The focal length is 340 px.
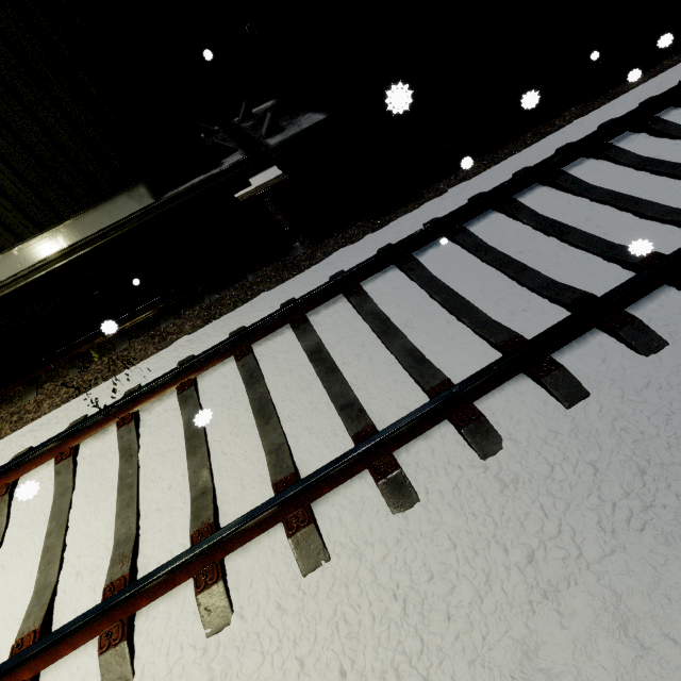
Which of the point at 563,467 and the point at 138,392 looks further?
the point at 138,392

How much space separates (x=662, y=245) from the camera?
10.8 ft

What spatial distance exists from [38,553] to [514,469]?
4346mm

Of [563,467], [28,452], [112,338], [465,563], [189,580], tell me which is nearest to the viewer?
[465,563]

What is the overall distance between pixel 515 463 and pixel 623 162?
424 centimetres

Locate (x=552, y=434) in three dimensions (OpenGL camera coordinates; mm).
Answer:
(1562, -693, -2506)

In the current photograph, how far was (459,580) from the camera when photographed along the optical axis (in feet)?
7.10

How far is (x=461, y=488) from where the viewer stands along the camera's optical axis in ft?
8.08

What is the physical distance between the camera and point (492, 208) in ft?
14.7

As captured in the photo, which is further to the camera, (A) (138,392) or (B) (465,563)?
(A) (138,392)

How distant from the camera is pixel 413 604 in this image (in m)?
2.17

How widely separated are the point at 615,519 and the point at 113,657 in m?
3.51

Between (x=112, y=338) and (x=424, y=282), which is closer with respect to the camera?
(x=424, y=282)

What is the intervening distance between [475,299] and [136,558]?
395cm

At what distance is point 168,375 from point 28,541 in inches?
78.9

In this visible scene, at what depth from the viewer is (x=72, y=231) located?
4.32m

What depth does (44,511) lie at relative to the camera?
3545mm

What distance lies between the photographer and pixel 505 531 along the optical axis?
7.38 feet

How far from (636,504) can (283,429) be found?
2.69 meters

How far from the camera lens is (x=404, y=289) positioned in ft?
13.2

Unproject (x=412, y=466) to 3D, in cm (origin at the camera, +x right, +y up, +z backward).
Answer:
(56, -98, -265)

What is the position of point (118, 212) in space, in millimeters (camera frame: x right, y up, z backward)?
(-2848, 1646, -4371)

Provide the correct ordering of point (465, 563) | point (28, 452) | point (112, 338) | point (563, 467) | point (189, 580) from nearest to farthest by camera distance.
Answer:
1. point (465, 563)
2. point (563, 467)
3. point (189, 580)
4. point (28, 452)
5. point (112, 338)
